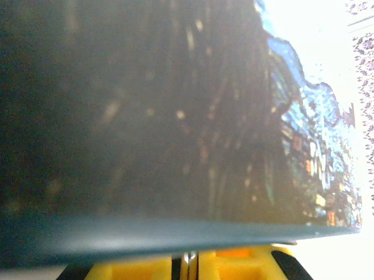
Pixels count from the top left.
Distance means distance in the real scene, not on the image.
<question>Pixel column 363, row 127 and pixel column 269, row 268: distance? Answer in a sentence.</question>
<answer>That's roughly 0.661 meters.</answer>
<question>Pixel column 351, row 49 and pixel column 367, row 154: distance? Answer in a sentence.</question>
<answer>That's roughly 0.279 meters.</answer>
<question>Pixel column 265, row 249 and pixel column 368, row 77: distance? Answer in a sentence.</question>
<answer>That's roughly 0.700 meters.</answer>
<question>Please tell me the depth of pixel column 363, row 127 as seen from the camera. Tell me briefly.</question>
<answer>Somewhere near 0.559 meters.</answer>
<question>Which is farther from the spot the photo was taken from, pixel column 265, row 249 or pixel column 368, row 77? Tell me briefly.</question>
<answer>Probably pixel column 368, row 77.</answer>
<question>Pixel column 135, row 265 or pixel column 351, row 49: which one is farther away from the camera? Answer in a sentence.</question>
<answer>Pixel column 351, row 49 is the farther one.</answer>
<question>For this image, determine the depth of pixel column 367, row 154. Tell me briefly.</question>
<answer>0.545 meters or so.</answer>
